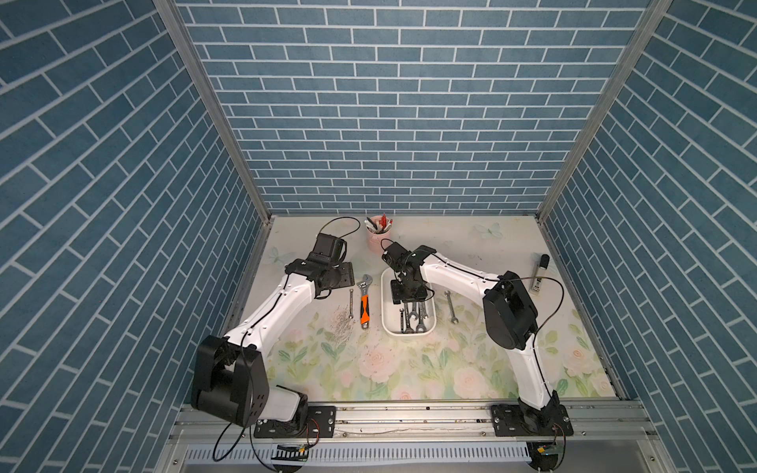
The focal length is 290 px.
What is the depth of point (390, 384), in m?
0.81
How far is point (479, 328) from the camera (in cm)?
92.2
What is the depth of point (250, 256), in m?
1.16
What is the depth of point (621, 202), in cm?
84.4
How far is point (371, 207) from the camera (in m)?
1.24
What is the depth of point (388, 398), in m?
0.79
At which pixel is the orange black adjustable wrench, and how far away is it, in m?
(367, 280), 1.017 m
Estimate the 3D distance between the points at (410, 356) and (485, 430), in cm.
26.1
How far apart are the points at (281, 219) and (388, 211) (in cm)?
45.9
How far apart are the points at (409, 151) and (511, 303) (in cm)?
65.2
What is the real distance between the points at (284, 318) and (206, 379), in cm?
13.6
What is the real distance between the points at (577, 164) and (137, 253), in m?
1.32
